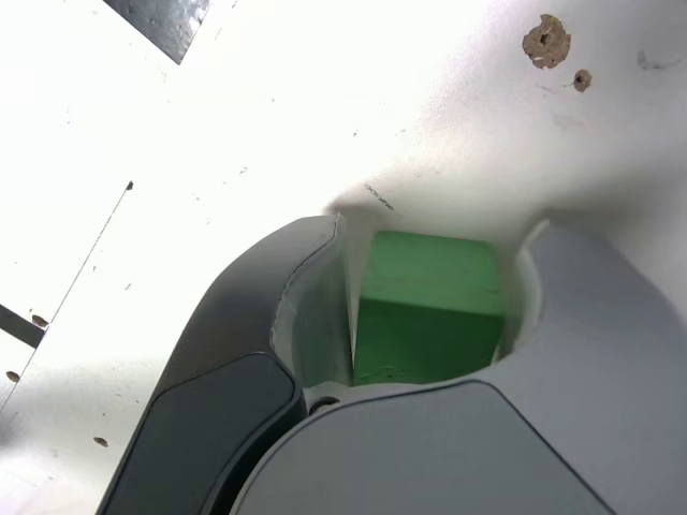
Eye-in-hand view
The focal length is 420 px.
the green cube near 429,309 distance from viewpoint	118 millimeters.
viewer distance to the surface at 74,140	154 millimeters.
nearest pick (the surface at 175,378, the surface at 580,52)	The surface at 175,378.
